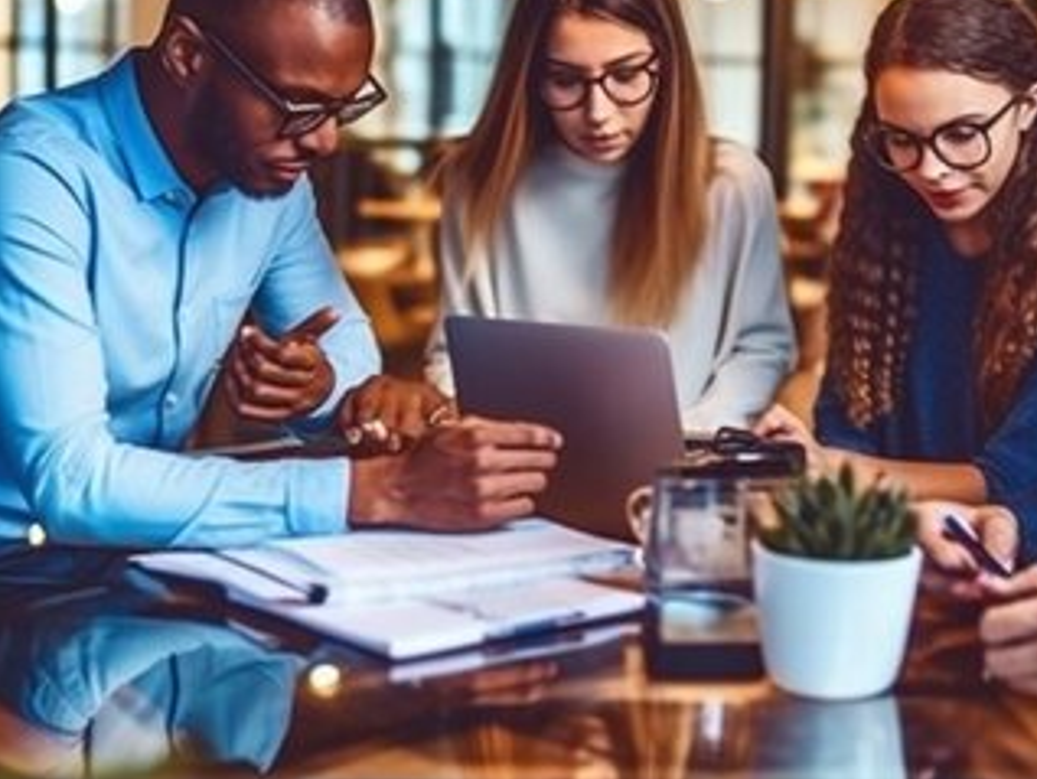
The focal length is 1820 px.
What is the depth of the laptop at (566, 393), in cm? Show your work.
Edge pixels: (458, 408), (679, 408)
Real size ≈ 21.6 cm
Size in pixels = 679 - 458 = 221 px
Distance from the camera = focal length · real size / size in pixels = 1820 · 21.6 / 221 = 177.9 cm
